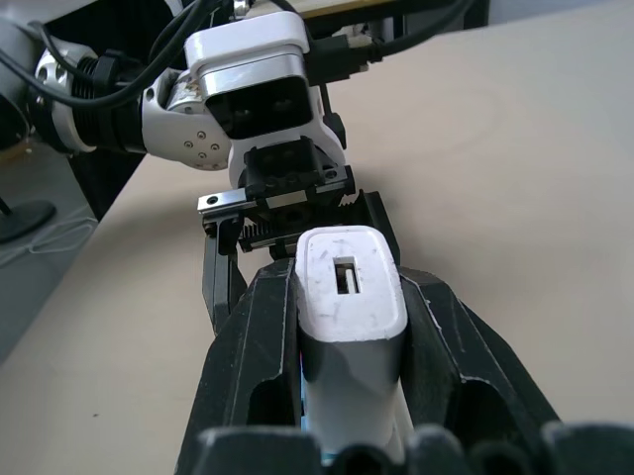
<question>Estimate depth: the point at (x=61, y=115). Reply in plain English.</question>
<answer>I'd estimate 9.7 inches.</answer>
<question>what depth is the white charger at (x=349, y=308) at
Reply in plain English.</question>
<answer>Somewhere near 3.1 inches.</answer>
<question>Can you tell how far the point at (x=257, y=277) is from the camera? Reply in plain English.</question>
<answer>Estimated at 3.4 inches.</answer>
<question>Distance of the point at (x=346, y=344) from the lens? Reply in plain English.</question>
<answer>2.9 inches or so.</answer>
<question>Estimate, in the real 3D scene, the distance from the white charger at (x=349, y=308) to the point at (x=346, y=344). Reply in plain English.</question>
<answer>Looks like 0.3 inches.</answer>
